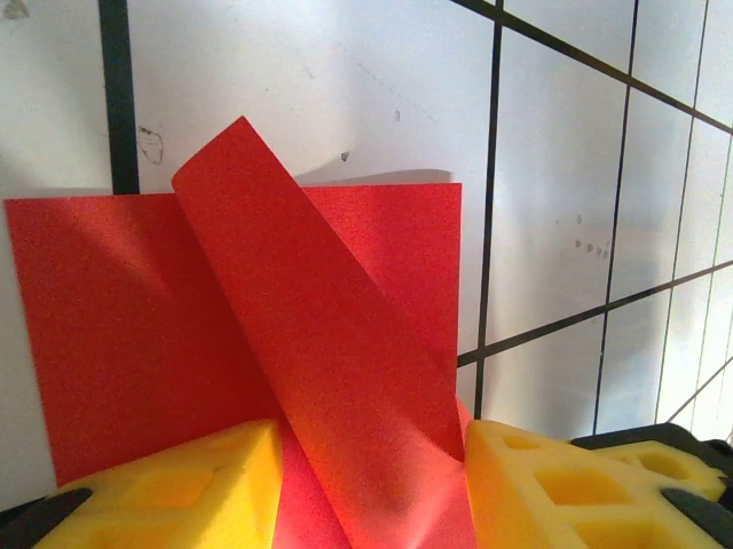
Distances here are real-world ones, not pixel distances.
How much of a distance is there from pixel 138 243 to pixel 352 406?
4.5 cm

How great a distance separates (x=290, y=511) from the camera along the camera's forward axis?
0.101 meters

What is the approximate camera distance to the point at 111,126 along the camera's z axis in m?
0.069

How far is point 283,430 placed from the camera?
9.5 cm

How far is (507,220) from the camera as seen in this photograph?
0.473ft

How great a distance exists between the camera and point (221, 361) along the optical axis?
0.278 feet

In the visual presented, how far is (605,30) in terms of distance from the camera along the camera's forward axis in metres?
0.172

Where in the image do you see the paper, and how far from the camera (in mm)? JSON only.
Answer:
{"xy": [310, 344], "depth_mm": 78}

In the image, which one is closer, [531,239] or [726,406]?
[531,239]

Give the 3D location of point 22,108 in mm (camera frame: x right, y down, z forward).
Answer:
(-47, -23, 61)

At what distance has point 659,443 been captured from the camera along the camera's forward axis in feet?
0.462

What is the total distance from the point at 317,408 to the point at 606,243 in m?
0.169

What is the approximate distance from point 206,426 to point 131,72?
0.204 ft

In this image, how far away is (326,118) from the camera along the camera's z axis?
9.4 cm

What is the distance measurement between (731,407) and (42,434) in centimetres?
60.1

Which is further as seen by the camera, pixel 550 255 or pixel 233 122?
pixel 550 255

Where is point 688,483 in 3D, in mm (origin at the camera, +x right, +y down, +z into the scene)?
(91, 58, 126)

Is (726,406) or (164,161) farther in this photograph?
(726,406)
